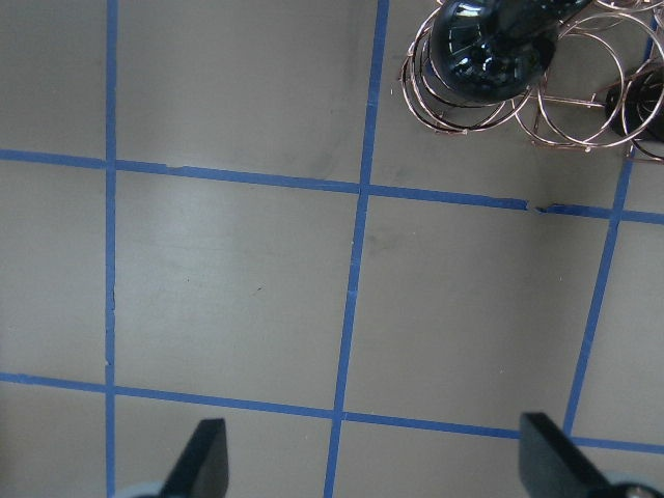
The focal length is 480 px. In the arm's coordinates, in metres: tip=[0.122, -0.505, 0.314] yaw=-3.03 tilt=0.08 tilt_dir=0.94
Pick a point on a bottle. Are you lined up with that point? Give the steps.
Bottle: pixel (492, 47)
Where the gripper would land: (365, 259)
Gap right in the image ≈ 0.067 m
Gap up in the image ≈ 0.148 m
Image right, in the arm's axes = (cos(yaw), sin(yaw)) = (cos(-3.03), sin(-3.03)) = (-0.994, -0.111)
Image up, in the arm's axes = (-sin(yaw), cos(yaw)) = (0.111, -0.994)
Move = gap right × image right + gap up × image up = 0.067 × (-0.994, -0.111) + 0.148 × (0.111, -0.994) = (-0.050, -0.155) m
New position = tip + move = (0.122, -0.505) + (-0.050, -0.155) = (0.072, -0.660) m
Length of the move = √((-0.050)² + (-0.155)²) = 0.163 m
Lined up (within 0.02 m)? 0.163 ≥ 0.02, so no
